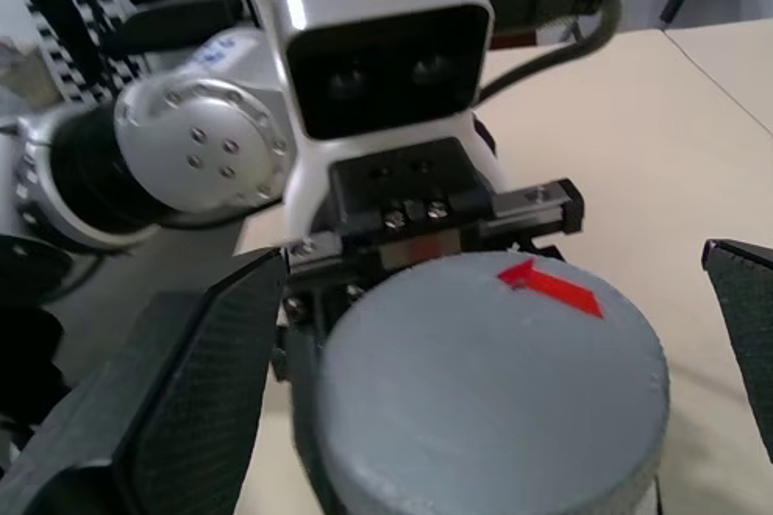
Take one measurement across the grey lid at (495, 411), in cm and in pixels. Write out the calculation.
Actual size ≈ 5.0 cm
Edges: (319, 411), (667, 411)
Size in the image = 667 - 319 = 348 px
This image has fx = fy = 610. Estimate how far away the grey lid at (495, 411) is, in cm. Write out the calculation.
Depth = focal length · actual size / size in the image = 610 · 5.0 / 348 = 8.8 cm
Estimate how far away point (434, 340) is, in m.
0.093
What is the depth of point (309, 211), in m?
0.171
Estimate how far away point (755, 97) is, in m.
0.511
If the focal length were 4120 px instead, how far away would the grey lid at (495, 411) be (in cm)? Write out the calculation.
Depth = focal length · actual size / size in the image = 4120 · 5.0 / 348 = 59.2 cm
